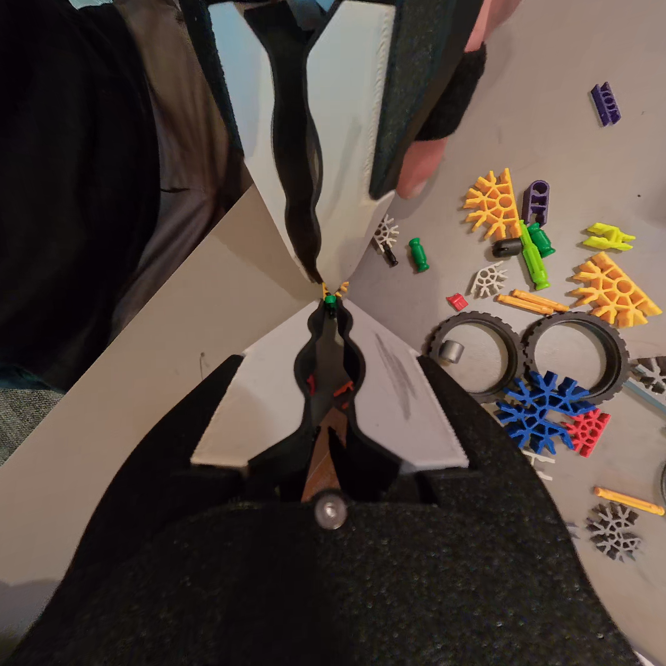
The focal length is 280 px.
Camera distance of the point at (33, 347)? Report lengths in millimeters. 221
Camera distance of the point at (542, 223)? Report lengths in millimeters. 141
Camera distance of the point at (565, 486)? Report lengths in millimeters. 129
